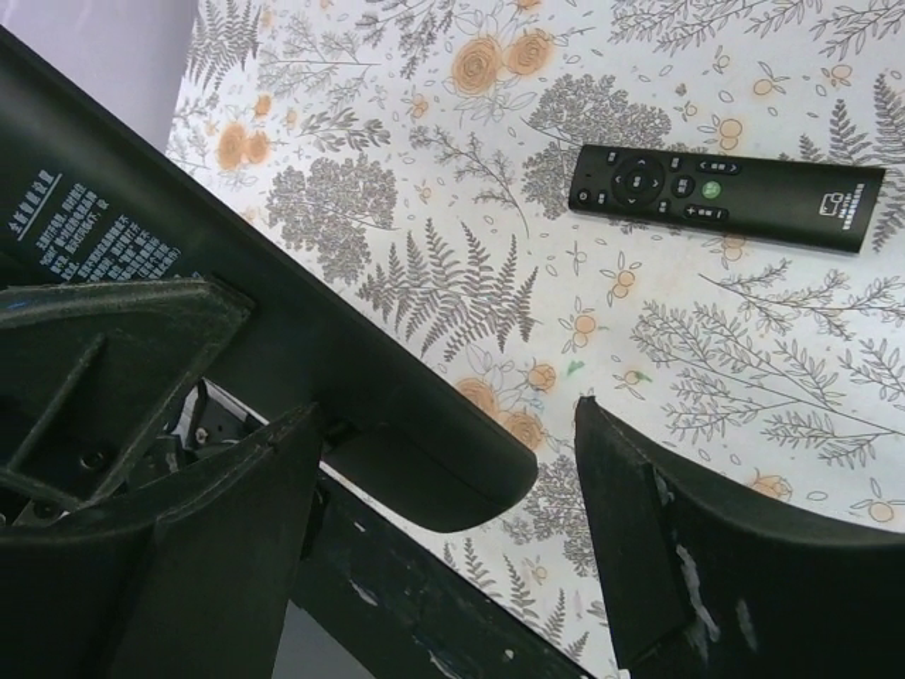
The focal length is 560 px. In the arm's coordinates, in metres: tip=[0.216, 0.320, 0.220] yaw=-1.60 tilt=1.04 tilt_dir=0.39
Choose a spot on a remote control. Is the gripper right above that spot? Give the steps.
Remote control: pixel (806, 204)
Spot straight below the gripper: (474, 413)
Offset right in the picture ≈ 0.077 m
Offset up in the picture ≈ 0.091 m
Picture right, in the arm's axes = (cos(yaw), sin(yaw)) = (cos(-1.60), sin(-1.60)) = (-0.029, -1.000)
Picture up, in the arm's axes = (-sin(yaw), cos(yaw)) = (1.000, -0.029)
Move = offset right * picture right + offset up * picture up = 0.077 * (-0.029, -1.000) + 0.091 * (1.000, -0.029) = (0.089, -0.080) m
Goal = tip + move = (0.216, 0.320) + (0.089, -0.080) = (0.305, 0.240) m
Distance to move = sqrt(0.089^2 + (-0.080)^2) = 0.120 m
Lined up (within 0.02 m)? 0.120 >= 0.02, so no
